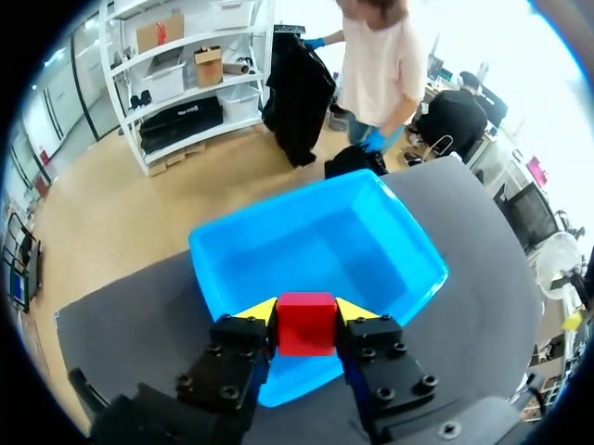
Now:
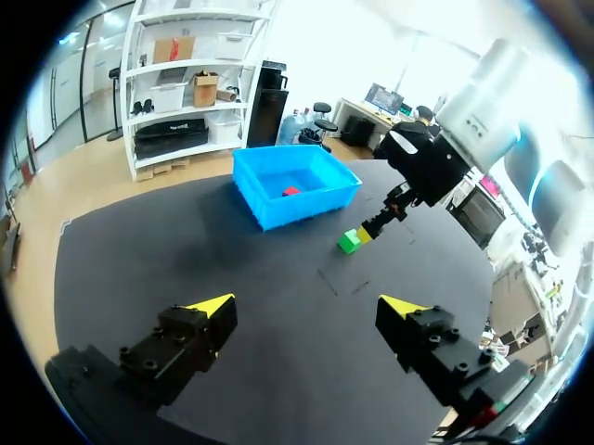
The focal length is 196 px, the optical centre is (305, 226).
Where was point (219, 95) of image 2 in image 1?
[228, 69]
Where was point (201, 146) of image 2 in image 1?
[217, 127]
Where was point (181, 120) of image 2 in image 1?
[190, 103]
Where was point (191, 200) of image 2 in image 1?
[160, 309]
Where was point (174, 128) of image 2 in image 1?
[183, 113]
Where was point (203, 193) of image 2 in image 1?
[174, 293]
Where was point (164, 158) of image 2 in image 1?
[176, 148]
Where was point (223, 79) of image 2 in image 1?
[230, 51]
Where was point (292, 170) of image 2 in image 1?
[322, 218]
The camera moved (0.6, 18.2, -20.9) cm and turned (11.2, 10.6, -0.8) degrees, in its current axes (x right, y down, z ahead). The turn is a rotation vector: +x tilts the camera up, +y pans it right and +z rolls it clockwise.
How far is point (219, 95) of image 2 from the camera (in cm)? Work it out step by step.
In image 1: (228, 69)
Lens distortion: too large to triangulate
Depth by eye ≈ 128.0 cm
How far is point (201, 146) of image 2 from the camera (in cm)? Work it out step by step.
In image 1: (217, 127)
Lens distortion: too large to triangulate
Depth by eye ≈ 147.7 cm
